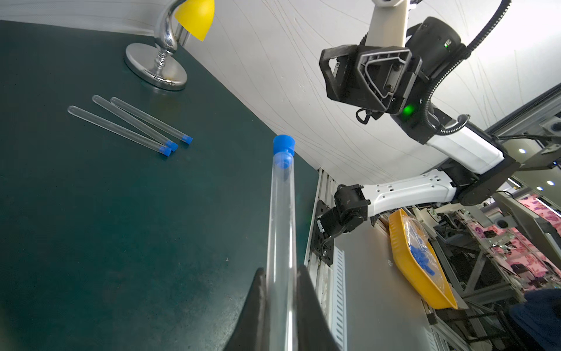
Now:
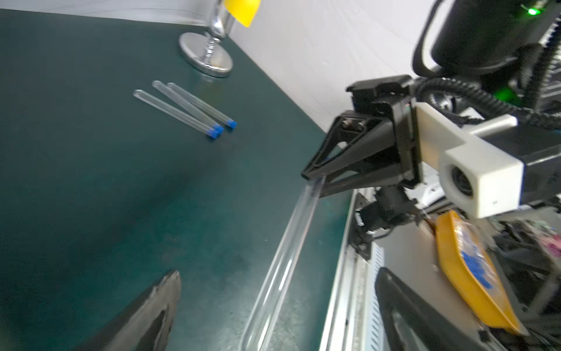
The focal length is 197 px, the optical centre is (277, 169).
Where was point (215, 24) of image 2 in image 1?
[166, 36]
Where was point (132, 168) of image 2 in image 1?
[63, 197]
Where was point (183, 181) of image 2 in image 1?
[130, 205]
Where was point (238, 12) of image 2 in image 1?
[192, 26]
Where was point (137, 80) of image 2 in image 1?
[74, 94]
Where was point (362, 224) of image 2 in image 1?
[323, 230]
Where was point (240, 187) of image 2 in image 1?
[197, 206]
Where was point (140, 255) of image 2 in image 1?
[73, 299]
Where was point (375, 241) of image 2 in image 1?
[336, 245]
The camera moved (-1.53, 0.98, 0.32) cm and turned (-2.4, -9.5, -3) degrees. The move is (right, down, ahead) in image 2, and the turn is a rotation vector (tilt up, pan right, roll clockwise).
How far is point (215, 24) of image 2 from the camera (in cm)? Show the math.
Same point in image 1: (166, 36)
Lens distortion: small, but non-square pixels can throw off triangulation
Depth: about 49.9 cm
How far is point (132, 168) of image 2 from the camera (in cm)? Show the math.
Same point in image 1: (63, 197)
Lens distortion: small
Without the rotation = (63, 197) rotated by (2.4, 9.5, 3) degrees = (124, 176)
Disparity in x = 124 - 132 = -8 px, too small to triangulate
Depth: about 29.8 cm
